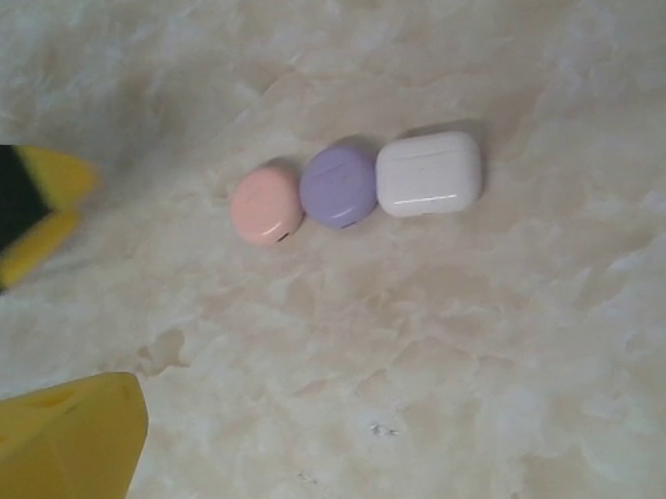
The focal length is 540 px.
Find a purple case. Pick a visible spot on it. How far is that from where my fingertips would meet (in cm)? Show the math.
Where the fingertips would meet: pixel (410, 398), depth ≈ 9.3 cm
Purple case: pixel (338, 186), depth ≈ 30.8 cm
Forward = object depth − fingertip depth = 30.8 − 9.3 = 21.5 cm
Right of the fingertips ≈ -3.9 cm
Down from the fingertips ≈ -4.1 cm
Straight-line distance = √(forward² + right² + down²) = √(21.5² + (-3.9)² + (-4.1)²) = 22.2 cm
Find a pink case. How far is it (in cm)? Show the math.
Location: (265, 204)
Edges: (258, 170), (273, 244)
Size in the image = √((273 − 258)² + (244 − 170)²) = 76 px
Real size ≈ 4.7 cm
Distance from the camera = focal length × real size ÷ size in the image = 540 × 4.7 ÷ 76 = 33.4 cm
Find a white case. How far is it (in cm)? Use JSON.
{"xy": [430, 174], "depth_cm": 29.0}
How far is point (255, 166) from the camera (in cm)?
36.0
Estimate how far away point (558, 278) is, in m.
0.271
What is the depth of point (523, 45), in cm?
31.2
